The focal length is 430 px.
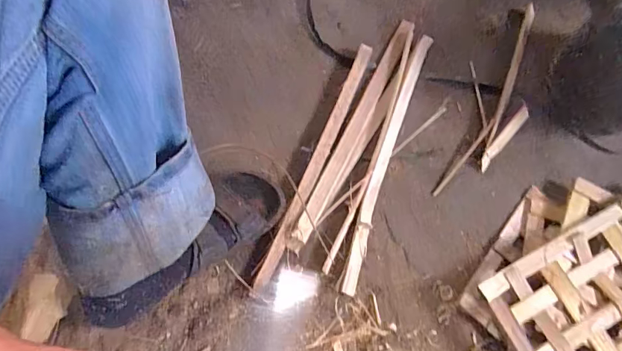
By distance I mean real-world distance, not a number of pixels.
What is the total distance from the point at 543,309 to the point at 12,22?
0.620 metres

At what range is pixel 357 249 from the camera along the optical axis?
0.595m

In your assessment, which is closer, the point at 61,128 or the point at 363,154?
the point at 61,128

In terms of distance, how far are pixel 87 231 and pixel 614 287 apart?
65.2 centimetres

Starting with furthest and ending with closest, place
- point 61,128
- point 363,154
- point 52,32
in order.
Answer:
1. point 363,154
2. point 61,128
3. point 52,32

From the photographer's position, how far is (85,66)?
278mm

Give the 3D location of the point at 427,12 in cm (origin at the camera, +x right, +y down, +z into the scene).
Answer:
(21.4, -29.9, 78.2)

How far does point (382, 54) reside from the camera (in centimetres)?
69.1

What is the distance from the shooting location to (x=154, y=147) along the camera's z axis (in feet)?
1.237

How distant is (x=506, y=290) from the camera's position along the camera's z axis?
0.557 metres

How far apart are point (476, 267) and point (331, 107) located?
0.315m

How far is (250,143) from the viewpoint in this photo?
63.7 cm

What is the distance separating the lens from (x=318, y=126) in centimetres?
64.0

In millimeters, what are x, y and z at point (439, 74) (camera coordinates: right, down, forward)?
(207, -163, 688)

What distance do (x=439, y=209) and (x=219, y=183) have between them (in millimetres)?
320

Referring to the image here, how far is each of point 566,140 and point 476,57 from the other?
0.187m

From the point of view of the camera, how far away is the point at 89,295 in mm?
449

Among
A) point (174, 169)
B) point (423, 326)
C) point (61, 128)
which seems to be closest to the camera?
point (61, 128)

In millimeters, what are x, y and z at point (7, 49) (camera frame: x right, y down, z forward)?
(-178, -74, 251)

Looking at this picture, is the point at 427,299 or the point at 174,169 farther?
the point at 427,299

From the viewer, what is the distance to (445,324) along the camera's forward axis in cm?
57.5

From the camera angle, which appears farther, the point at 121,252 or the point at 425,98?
the point at 425,98

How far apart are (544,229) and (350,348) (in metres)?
0.328
